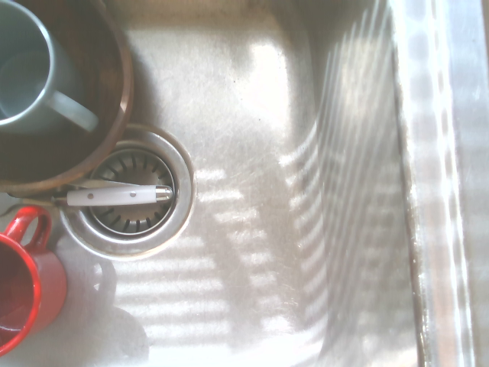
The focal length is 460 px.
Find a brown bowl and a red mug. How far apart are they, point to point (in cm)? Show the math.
Brown bowl: at (115, 91), depth ≈ 38.9 cm
Red mug: at (46, 278), depth ≈ 36.3 cm
Difference in the image plane ≈ 15.8 cm
Depth difference = 38.9 - 36.3 = 2.6 cm
Distance = √(difference in the image plane² + depth difference²) = √(15.8² + 2.6²) = 16.0 cm
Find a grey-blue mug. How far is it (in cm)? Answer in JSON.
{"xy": [26, 68], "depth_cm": 39.4}
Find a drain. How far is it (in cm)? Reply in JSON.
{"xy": [140, 222], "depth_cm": 41.7}
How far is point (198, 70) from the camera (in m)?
0.421
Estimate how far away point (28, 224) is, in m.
0.356
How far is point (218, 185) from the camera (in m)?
0.417
